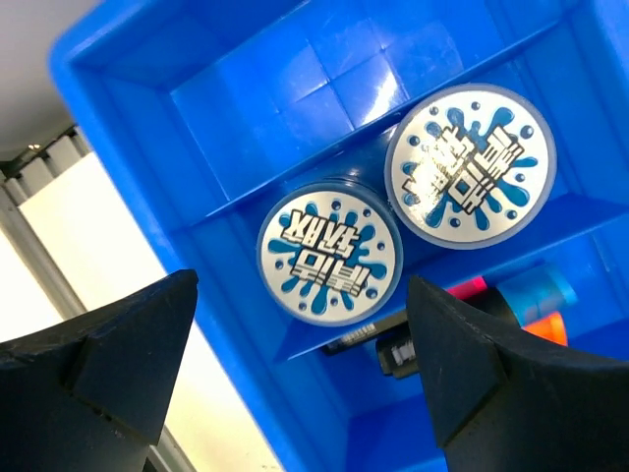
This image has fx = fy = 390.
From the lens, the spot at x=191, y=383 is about two hundred eighty-two millimetres away.
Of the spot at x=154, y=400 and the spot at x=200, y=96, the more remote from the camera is the spot at x=200, y=96.
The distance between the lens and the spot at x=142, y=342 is one hundred five millimetres.
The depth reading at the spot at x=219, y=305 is one hundred eighty-two millimetres.
